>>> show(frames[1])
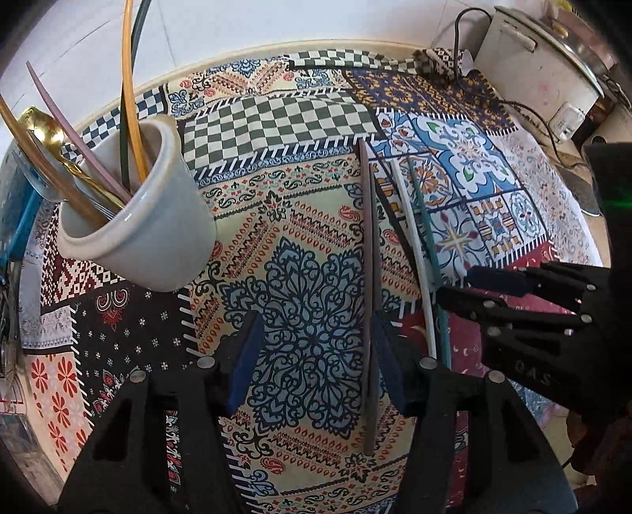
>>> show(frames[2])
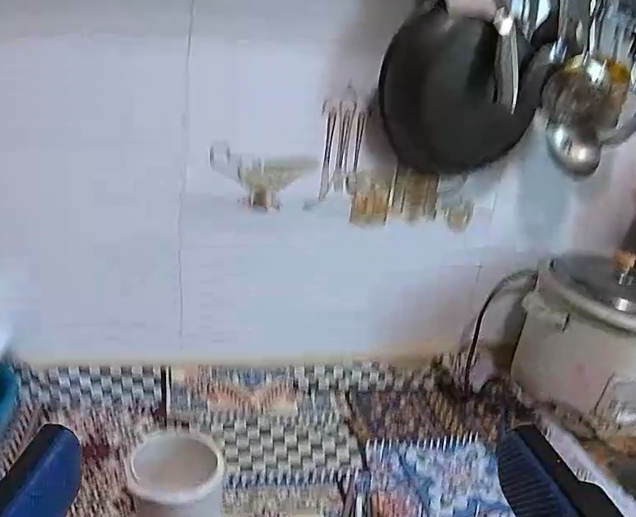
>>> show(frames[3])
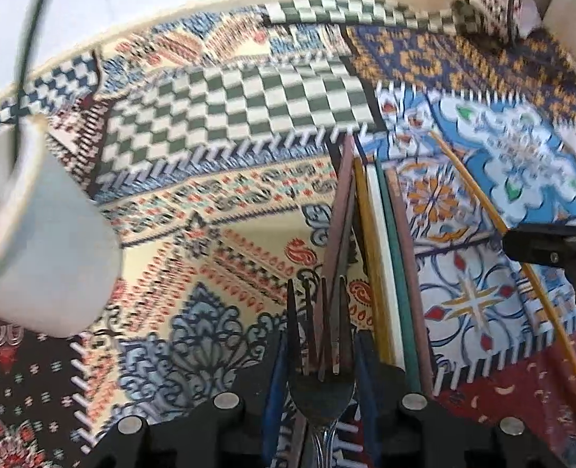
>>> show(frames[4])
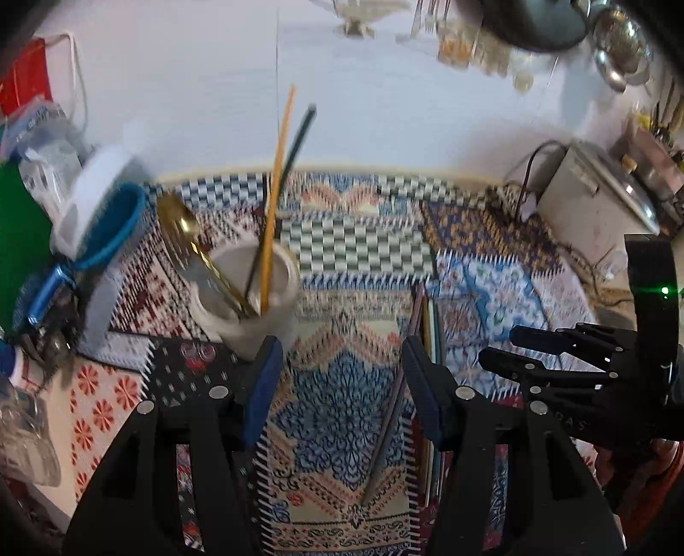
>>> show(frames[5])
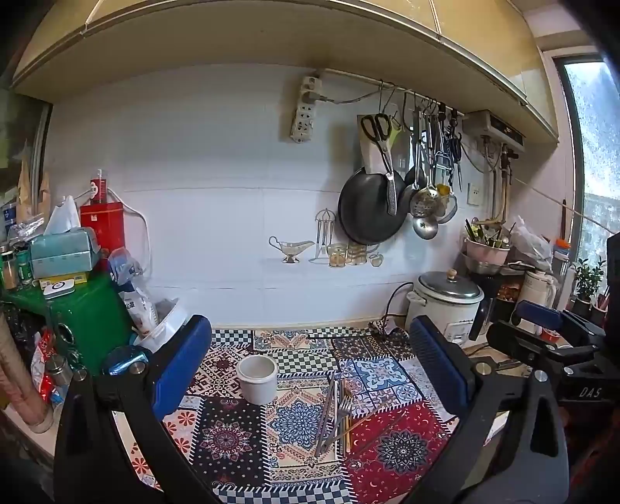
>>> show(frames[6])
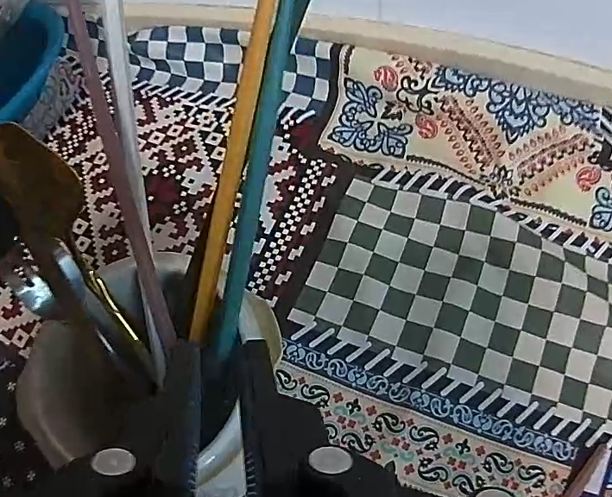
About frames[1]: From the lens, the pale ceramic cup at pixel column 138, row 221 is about 8.3 centimeters away.
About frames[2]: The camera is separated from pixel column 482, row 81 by 55.0 centimeters.
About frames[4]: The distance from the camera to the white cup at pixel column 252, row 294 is 23.0 centimeters.
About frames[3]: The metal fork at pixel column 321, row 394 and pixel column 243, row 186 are 12.3 centimeters apart.
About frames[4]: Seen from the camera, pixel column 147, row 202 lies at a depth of 35.1 centimeters.
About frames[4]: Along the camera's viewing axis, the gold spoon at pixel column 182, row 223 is 17.4 centimeters out.
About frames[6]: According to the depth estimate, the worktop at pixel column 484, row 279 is 26.7 centimeters from the camera.
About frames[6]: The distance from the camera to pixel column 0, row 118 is 30.7 centimeters.
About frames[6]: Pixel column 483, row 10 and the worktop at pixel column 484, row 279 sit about 15.6 centimeters from each other.
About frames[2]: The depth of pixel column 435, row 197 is 68.4 centimeters.
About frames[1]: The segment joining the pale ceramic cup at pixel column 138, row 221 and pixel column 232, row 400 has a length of 8.1 centimeters.
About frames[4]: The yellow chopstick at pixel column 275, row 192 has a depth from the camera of 19.6 centimeters.
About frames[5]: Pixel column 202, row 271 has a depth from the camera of 64.2 centimeters.
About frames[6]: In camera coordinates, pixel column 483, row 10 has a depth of 28.4 centimeters.
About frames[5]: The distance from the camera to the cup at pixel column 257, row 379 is 42.5 centimeters.
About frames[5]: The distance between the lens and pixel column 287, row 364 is 60.0 centimeters.
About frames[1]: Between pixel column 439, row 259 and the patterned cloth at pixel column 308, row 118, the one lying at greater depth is the patterned cloth at pixel column 308, row 118.
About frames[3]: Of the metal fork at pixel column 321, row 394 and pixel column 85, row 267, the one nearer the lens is the metal fork at pixel column 321, row 394.
